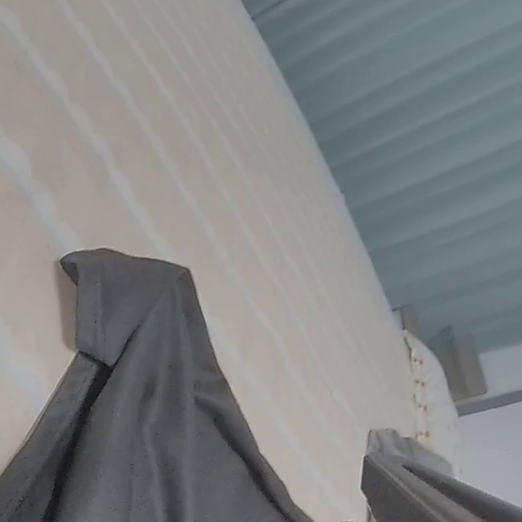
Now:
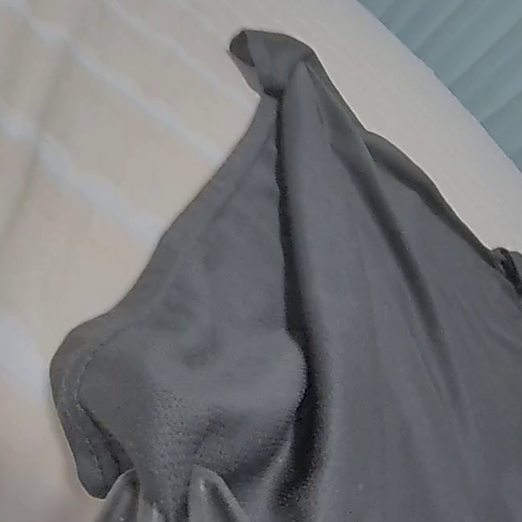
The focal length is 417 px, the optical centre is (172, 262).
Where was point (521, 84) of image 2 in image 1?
[428, 226]
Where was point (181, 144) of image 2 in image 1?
out of view
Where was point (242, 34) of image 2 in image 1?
[83, 259]
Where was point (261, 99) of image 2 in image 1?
[69, 384]
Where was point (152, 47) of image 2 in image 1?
out of view
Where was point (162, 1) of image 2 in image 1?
out of view
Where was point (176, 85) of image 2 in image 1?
out of view
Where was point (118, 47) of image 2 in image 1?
out of view
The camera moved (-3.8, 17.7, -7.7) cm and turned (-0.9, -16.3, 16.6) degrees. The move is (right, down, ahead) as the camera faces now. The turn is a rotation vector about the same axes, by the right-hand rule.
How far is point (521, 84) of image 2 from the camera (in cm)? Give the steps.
In image 1: (428, 226)
Lens distortion: too large to triangulate
Depth ~ 118.8 cm
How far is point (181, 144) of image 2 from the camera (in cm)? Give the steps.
In image 1: out of view, so can't triangulate
Depth ~ 21.1 cm
